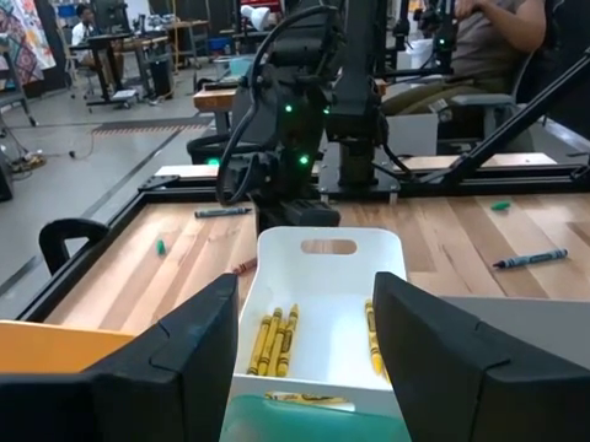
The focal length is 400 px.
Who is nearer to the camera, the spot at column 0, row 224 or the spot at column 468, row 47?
the spot at column 468, row 47
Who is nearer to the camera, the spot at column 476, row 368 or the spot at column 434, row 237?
the spot at column 476, row 368
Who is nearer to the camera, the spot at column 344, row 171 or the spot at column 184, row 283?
the spot at column 184, row 283
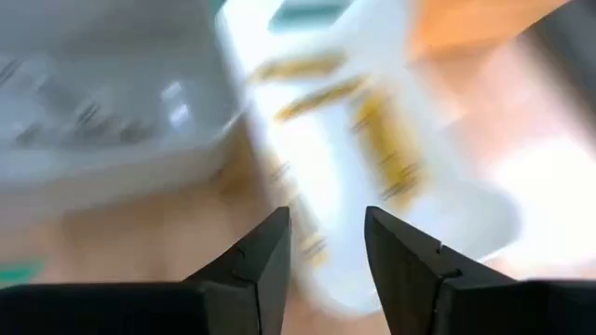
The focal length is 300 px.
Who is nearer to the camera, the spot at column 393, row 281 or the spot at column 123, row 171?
the spot at column 393, row 281
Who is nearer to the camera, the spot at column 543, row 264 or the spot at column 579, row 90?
the spot at column 543, row 264
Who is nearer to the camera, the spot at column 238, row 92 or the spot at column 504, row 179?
the spot at column 238, row 92
